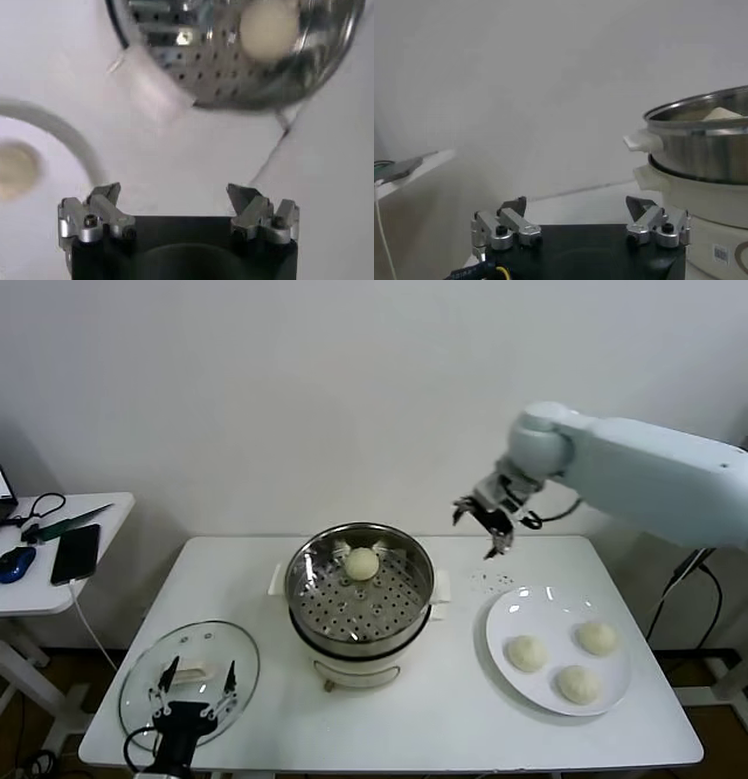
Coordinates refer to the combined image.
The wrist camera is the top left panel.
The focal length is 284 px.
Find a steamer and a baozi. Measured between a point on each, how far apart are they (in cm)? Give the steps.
Steamer: pixel (227, 58), depth ≈ 35.5 cm
Baozi: pixel (268, 25), depth ≈ 33.2 cm
Gap across the image ≈ 5.5 cm
Depth gap = 35.5 − 33.2 = 2.3 cm
Total distance = √(gap across the image² + depth gap²) = √(5.5² + 2.3²) = 6.0 cm
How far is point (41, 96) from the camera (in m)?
0.43
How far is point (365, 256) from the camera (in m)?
0.67
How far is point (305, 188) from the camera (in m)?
0.60
